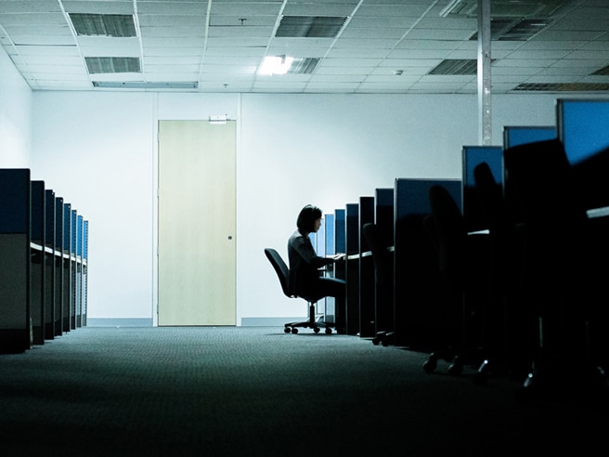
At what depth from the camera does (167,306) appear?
10451mm

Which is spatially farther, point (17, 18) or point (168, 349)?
point (17, 18)

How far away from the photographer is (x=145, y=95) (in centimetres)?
1056

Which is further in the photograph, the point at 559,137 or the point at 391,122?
the point at 391,122

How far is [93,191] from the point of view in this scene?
1042cm

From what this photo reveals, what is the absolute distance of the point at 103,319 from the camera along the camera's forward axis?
409 inches

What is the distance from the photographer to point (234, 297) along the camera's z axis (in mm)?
10534

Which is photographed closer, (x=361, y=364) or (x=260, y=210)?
(x=361, y=364)

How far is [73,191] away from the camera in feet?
34.1

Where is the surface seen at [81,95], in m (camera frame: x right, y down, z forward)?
(-2.69, -1.60, 10.50)

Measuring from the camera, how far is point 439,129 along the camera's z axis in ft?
36.1

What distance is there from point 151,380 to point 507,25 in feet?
18.6

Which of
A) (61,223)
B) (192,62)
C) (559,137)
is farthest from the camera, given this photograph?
(192,62)

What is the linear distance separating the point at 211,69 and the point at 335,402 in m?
7.12

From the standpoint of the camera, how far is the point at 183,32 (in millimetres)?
8225

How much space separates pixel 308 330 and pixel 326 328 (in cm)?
133

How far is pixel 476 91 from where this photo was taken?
11.0 meters

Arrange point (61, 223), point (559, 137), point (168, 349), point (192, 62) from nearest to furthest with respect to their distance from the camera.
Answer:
point (559, 137), point (168, 349), point (61, 223), point (192, 62)

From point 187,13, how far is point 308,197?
11.7 feet

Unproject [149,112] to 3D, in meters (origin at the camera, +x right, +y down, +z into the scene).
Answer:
(-1.87, -1.40, 10.55)

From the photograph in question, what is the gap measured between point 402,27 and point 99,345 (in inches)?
160

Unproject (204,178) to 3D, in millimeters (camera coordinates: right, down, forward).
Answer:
(-1201, -598, 10521)

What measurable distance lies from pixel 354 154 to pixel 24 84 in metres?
3.97
